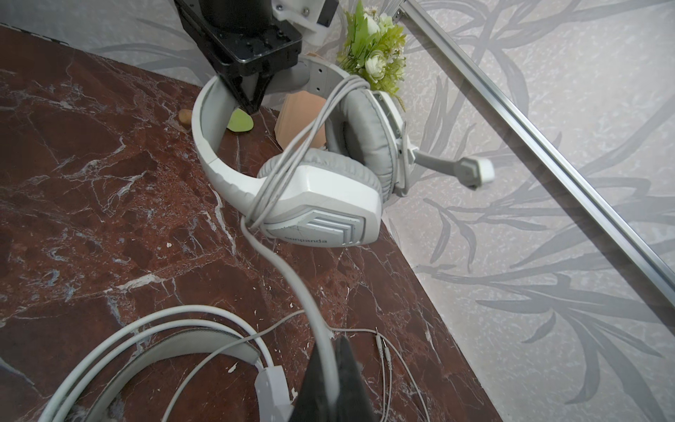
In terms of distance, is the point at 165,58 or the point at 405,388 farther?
the point at 165,58

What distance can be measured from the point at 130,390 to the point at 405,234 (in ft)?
2.155

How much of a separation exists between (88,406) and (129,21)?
57.8 cm

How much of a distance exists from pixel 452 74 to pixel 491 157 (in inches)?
8.88

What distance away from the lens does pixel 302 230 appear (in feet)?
0.622

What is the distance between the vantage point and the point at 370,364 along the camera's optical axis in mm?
408

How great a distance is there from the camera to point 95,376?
0.210 metres

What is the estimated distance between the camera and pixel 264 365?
297mm

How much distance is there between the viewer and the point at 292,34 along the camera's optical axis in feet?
0.669

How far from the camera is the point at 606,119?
1.484 feet

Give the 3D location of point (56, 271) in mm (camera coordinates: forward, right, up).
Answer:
(234, -268, -54)

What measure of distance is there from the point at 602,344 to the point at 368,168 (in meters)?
0.646

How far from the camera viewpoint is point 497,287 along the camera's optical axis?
58.1 centimetres

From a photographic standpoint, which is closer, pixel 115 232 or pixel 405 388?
pixel 115 232

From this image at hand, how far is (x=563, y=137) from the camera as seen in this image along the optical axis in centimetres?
49.1

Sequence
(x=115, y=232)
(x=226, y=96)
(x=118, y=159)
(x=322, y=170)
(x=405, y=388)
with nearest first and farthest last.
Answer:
(x=322, y=170) < (x=226, y=96) < (x=115, y=232) < (x=118, y=159) < (x=405, y=388)

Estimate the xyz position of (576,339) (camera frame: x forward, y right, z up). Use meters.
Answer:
(0.499, 0.522, -0.250)
